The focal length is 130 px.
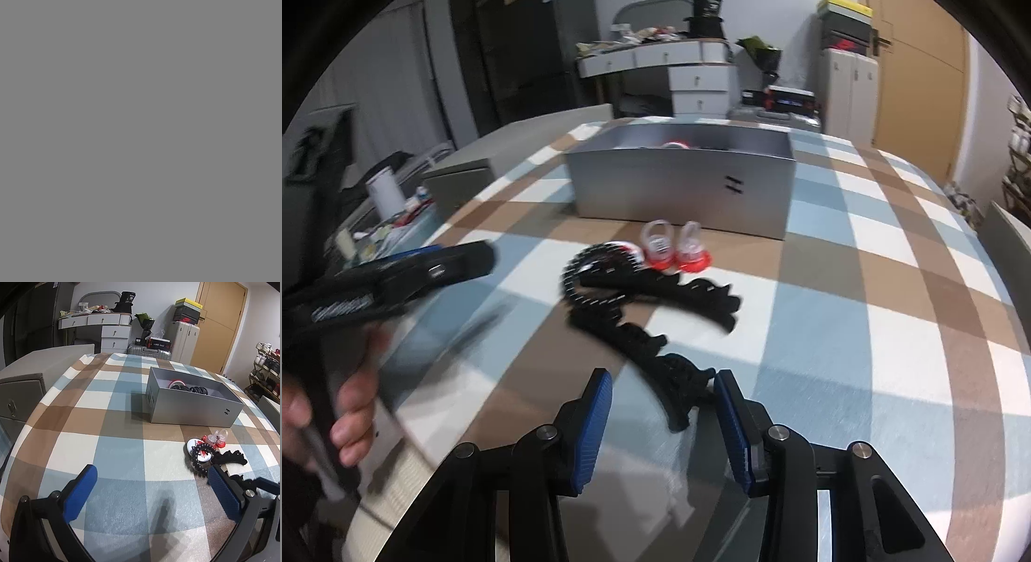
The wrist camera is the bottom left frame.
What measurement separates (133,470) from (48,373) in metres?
0.307

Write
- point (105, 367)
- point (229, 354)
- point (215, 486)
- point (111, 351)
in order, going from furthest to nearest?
1. point (229, 354)
2. point (111, 351)
3. point (105, 367)
4. point (215, 486)

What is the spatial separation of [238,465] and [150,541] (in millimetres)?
176

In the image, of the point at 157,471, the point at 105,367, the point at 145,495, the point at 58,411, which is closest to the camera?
the point at 145,495

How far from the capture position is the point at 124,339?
136.6cm

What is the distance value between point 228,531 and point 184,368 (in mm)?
564

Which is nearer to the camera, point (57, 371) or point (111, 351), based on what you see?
point (57, 371)

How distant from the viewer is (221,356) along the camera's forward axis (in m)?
1.838

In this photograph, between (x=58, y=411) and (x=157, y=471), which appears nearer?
(x=157, y=471)

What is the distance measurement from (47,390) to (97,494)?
0.288 metres

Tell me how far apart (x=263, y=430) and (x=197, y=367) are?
214.7cm

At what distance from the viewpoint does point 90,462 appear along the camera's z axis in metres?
0.147

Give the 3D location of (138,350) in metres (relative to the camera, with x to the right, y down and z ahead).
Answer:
(-0.031, -0.748, 1.252)

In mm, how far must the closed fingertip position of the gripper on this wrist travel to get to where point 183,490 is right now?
52

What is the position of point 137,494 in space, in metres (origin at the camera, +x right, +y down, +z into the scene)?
(-0.004, 0.077, 0.126)

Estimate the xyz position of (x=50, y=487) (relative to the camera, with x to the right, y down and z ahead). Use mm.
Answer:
(-105, 72, 112)

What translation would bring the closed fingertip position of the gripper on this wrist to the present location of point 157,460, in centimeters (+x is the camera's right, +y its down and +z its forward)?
(1.0, 0.7, 3.4)

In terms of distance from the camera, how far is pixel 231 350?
1704mm

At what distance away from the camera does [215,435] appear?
7.56 inches

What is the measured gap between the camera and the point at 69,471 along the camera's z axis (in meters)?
0.133

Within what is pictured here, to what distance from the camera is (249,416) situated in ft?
0.981

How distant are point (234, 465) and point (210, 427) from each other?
87mm

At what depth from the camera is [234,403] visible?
0.193 m

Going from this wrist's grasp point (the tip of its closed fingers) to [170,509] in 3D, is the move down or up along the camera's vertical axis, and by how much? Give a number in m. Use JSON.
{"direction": "down", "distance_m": 0.050}

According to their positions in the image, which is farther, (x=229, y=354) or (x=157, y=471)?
(x=229, y=354)

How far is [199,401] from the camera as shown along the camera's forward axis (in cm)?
18.9

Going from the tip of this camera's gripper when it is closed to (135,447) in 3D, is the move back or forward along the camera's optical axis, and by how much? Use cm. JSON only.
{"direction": "forward", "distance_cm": 4.5}
